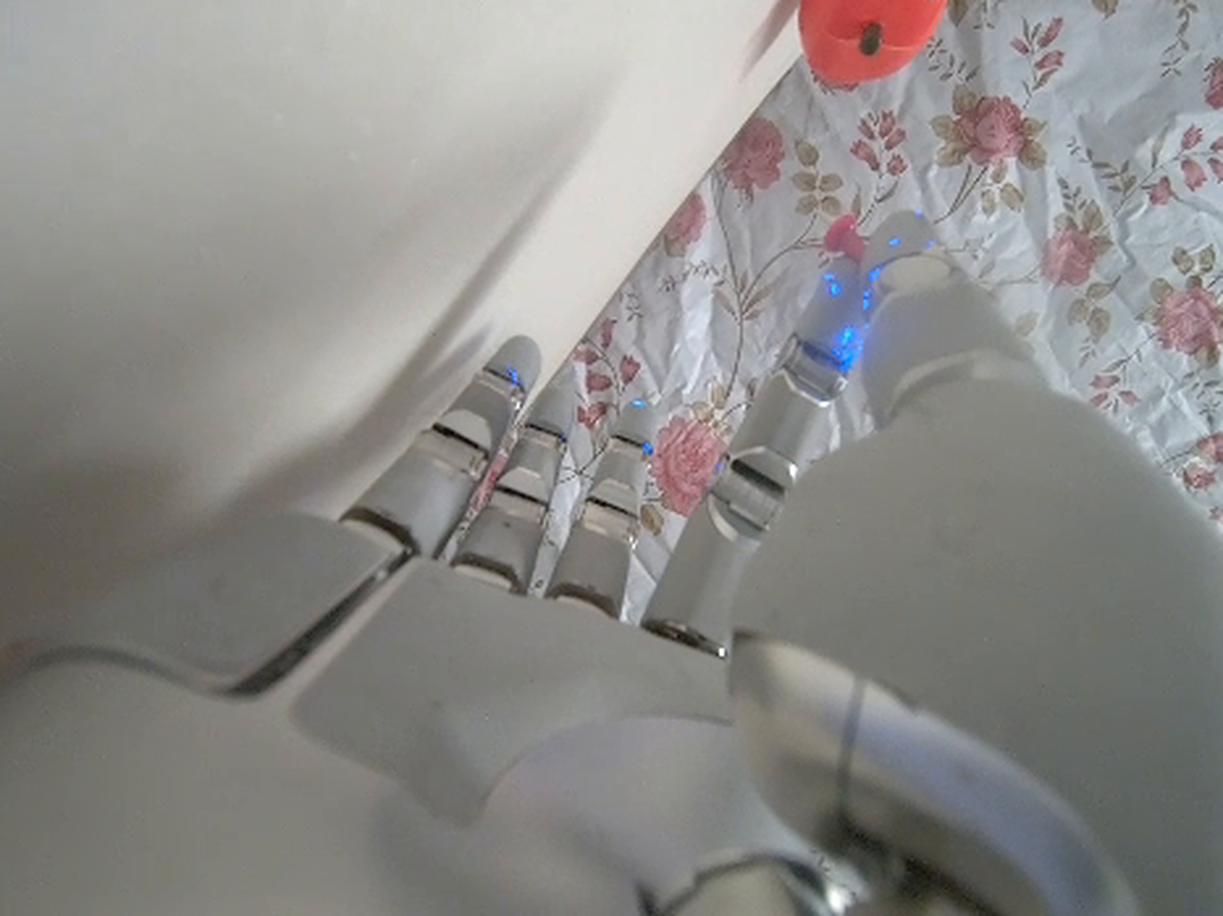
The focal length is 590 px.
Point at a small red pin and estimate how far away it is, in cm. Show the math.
Position in the image: (870, 11)
Opposite edges: (801, 28), (932, 28)
Size in pixels = 932 - 801 = 131 px
Physical size: about 5.2 cm
Distance = focal length * physical size / size in pixels = 590 * 5.2 / 131 = 23.4 cm
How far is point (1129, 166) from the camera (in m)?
0.517
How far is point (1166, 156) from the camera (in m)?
0.516
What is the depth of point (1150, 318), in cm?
52.6
